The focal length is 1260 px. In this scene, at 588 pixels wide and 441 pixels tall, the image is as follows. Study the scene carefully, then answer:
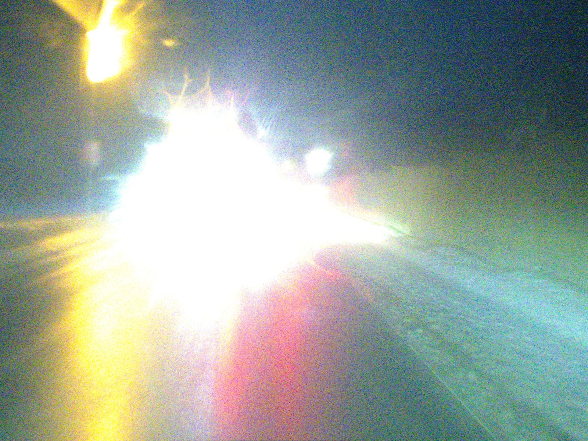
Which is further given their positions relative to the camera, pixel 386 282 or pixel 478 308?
pixel 386 282

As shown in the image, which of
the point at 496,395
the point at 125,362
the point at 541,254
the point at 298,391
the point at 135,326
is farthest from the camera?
the point at 541,254

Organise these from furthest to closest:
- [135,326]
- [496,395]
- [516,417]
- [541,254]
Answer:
[541,254] > [135,326] > [496,395] > [516,417]

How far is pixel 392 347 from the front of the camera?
41.8ft

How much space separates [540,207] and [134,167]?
5149 centimetres

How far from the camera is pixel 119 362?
11340mm

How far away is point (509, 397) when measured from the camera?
9253 millimetres

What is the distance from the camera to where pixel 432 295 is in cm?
1770

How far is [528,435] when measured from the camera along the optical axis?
7.76m

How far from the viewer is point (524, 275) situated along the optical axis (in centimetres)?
1879

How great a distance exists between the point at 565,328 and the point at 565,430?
5.94 meters

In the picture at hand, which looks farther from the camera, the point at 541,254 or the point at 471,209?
the point at 471,209

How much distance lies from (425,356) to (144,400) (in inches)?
149

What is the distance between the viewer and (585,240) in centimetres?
1654

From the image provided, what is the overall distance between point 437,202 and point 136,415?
2452cm

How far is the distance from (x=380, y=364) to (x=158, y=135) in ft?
193

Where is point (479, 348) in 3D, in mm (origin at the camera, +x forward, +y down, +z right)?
(11640, 1178, 1713)

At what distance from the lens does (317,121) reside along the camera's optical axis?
69.7m

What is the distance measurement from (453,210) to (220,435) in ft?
72.3

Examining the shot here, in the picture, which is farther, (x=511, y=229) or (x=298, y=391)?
(x=511, y=229)

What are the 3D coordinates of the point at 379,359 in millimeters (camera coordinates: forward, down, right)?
(11718, 1289, 797)

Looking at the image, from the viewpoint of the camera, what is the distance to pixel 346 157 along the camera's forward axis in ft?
229

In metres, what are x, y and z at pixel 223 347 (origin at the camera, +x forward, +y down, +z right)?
(12.41, 1.24, -0.69)
